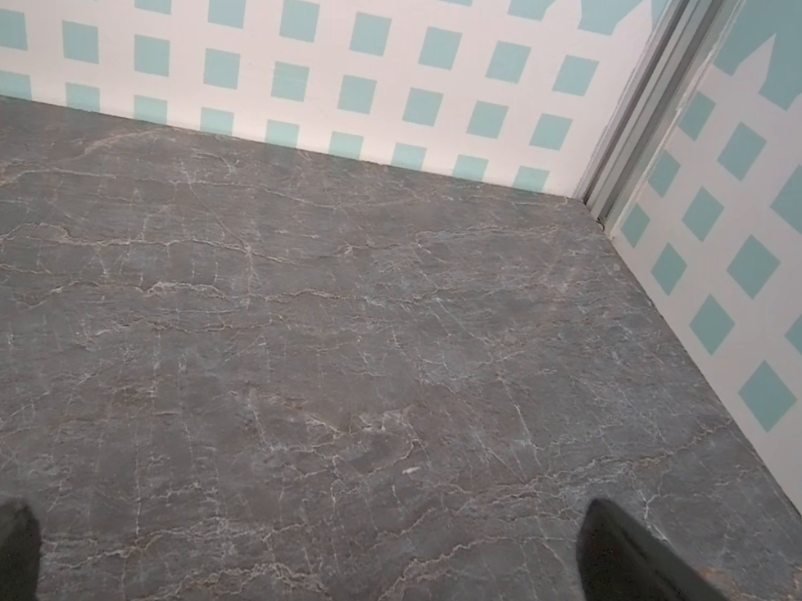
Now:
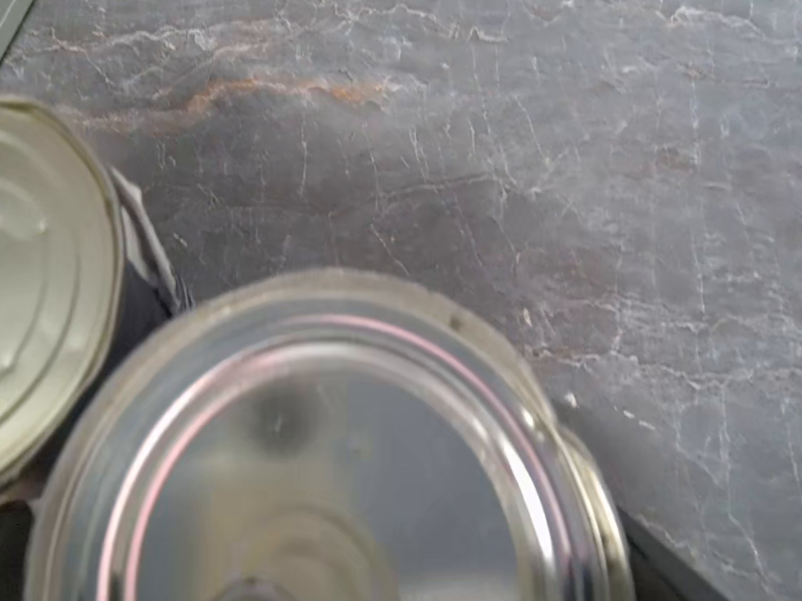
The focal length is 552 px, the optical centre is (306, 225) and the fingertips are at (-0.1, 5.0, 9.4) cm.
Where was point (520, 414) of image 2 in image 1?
out of view
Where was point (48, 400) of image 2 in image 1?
out of view
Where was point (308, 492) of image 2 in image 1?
out of view
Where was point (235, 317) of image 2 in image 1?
out of view
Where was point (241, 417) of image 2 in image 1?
out of view
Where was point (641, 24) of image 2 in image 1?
[121, 298]
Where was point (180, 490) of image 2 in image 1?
out of view
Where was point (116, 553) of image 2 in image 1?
out of view
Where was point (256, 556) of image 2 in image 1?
out of view
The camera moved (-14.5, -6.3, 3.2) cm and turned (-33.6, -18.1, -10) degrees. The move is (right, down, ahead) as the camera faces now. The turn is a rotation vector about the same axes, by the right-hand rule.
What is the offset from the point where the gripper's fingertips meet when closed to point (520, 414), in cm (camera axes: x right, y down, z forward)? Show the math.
In image 1: out of view, so can't triangulate
Estimated depth ≈ 8.0 cm
Right of the camera = (x - centre x) * depth / focal length = (520 - 306) * 8.0 / 552 = 3.1 cm
Down from the camera = (y - centre y) * depth / focal length = (414 - 225) * 8.0 / 552 = 2.7 cm
From the fingertips = (right, down, depth) - fingertips = (3.1, 2.7, 8.0) - (-0.1, 5.0, 9.4) = (3.2, -2.3, -1.4) cm
Between the fingers? no
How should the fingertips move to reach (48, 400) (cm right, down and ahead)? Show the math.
In image 1: out of view, so can't triangulate
Estimated depth ≈ 9.1 cm
Right of the camera ≈ -4.2 cm
Down from the camera ≈ 2.7 cm
From the fingertips = (right, down, depth) - fingertips = (-4.2, 2.7, 9.1) - (-0.1, 5.0, 9.4) = (-4.1, -2.3, -0.3) cm
Between the fingers? no
